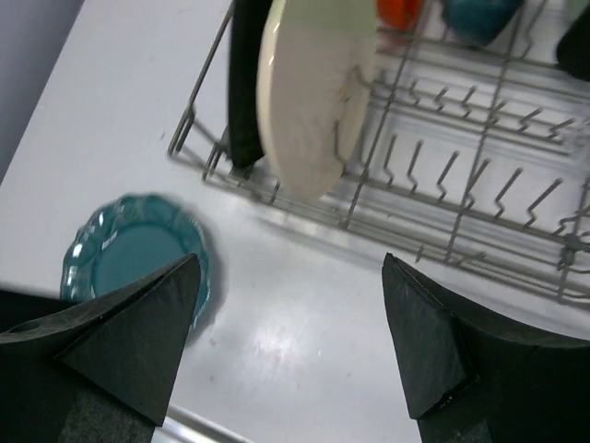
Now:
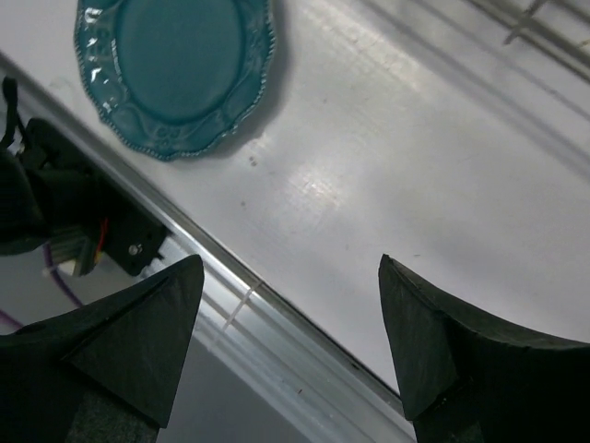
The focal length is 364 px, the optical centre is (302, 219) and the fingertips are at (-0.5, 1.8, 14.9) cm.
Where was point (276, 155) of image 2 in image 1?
[228, 333]
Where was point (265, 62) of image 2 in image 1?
[207, 271]
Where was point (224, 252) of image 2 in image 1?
[206, 427]
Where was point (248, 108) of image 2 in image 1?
[202, 305]
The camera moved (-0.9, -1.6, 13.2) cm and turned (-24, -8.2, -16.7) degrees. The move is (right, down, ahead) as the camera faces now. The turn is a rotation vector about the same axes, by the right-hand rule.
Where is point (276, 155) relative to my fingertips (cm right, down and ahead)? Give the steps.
In image 1: (228, 333)
Lens distortion: small
Corrected for the turn = (228, 333) rotated by (24, 8.2, 16.7) degrees = (276, 161)
Shift in y = 161 − 155 = 6 px, too small to triangulate
Depth by eye ≈ 32.0 cm
Right of the camera = (x − centre x) × depth / focal length = (276 − 302) × 32.0 / 364 = -2.3 cm
Down from the camera = (y − centre y) × depth / focal length = (155 − 219) × 32.0 / 364 = -5.6 cm
From the fingertips = (right, down, depth) − fingertips = (-2.3, -5.6, 32.0) − (-0.5, 1.8, 14.9) = (-1.8, -7.4, 17.1) cm
Between the fingers? no
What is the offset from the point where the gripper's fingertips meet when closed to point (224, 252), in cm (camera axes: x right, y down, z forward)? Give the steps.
In image 1: (206, 427)
Lens distortion: small
Corrected for the turn = (206, 427) rotated by (24, 8.2, 16.7) degrees = (241, 231)
Shift in y = 231 − 252 = -21 px
Pixels from centre = 231 − 219 = 12 px
Depth = (focal length × move down − pixels from centre × move ahead) / shift = (364 × (-1.6) − 12 × 13.2) / (-21) = (-582.4 − 158.4) / (-21) = -740.8 / (-21) = 35.3 cm
Right of the camera = (x − centre x) × depth / focal length = (224 − 302) × 35.3 / 364 = -7.6 cm
Down from the camera = (y − centre y) × depth / focal length = (252 − 219) × 35.3 / 364 = 3.2 cm
From the fingertips = (right, down, depth) − fingertips = (-7.6, 3.2, 35.3) − (-0.5, 1.8, 14.9) = (-7.1, 1.4, 20.4) cm
Between the fingers? no
